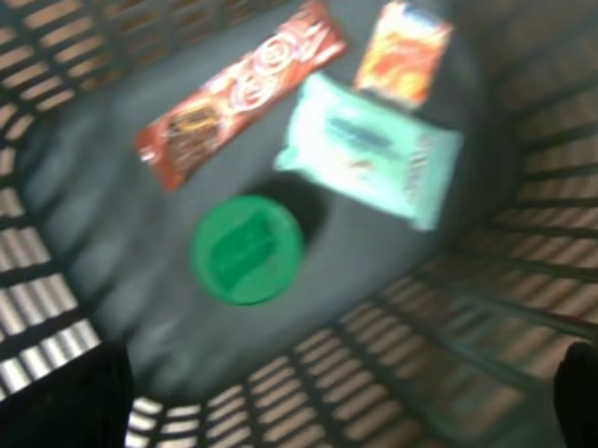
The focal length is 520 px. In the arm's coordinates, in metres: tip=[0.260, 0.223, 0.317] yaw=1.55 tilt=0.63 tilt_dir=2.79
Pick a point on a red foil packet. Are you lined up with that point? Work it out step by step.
Red foil packet: pixel (190, 132)
Spot straight below the gripper: (253, 293)
Error right in the picture ≈ -0.044 m
Error up in the picture ≈ 0.110 m
Picture right, in the arm's axes = (cos(yaw), sin(yaw)) = (cos(1.55), sin(1.55)) = (0.021, 1.000)
Picture up, in the arm's axes = (-sin(yaw), cos(yaw)) = (-1.000, 0.021)
Move = error right × picture right + error up × picture up = -0.044 × (0.021, 1.000) + 0.110 × (-1.000, 0.021) = (-0.111, -0.042) m
Target = tip + move = (0.260, 0.223) + (-0.111, -0.042) = (0.149, 0.181) m
Length of the move = √((-0.111)² + (-0.042)²) = 0.119 m
Lined up (within 0.02 m)? 0.119 ≥ 0.02, so no
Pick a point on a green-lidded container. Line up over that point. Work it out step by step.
Green-lidded container: pixel (250, 241)
Spot straight below the gripper: (253, 293)
Error right in the picture ≈ -0.003 m
Error up in the picture ≈ 0.030 m
Picture right, in the arm's axes = (cos(yaw), sin(yaw)) = (cos(1.55), sin(1.55)) = (0.021, 1.000)
Picture up, in the arm's axes = (-sin(yaw), cos(yaw)) = (-1.000, 0.021)
Move = error right × picture right + error up × picture up = -0.003 × (0.021, 1.000) + 0.030 × (-1.000, 0.021) = (-0.030, -0.002) m
Target = tip + move = (0.260, 0.223) + (-0.030, -0.002) = (0.230, 0.221) m
Length of the move = √((-0.030)² + (-0.002)²) = 0.030 m
Already lined up (within 0.02 m)? 0.030 ≥ 0.02, so no
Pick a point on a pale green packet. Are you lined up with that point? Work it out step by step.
Pale green packet: pixel (363, 149)
Spot straight below the gripper: (253, 293)
Error right in the picture ≈ 0.083 m
Error up in the picture ≈ 0.104 m
Picture right, in the arm's axes = (cos(yaw), sin(yaw)) = (cos(1.55), sin(1.55)) = (0.021, 1.000)
Picture up, in the arm's axes = (-sin(yaw), cos(yaw)) = (-1.000, 0.021)
Move = error right × picture right + error up × picture up = 0.083 × (0.021, 1.000) + 0.104 × (-1.000, 0.021) = (-0.102, 0.085) m
Target = tip + move = (0.260, 0.223) + (-0.102, 0.085) = (0.158, 0.308) m
Length of the move = √((-0.102)² + 0.085²) = 0.133 m
Lined up (within 0.02 m)? 0.133 ≥ 0.02, so no
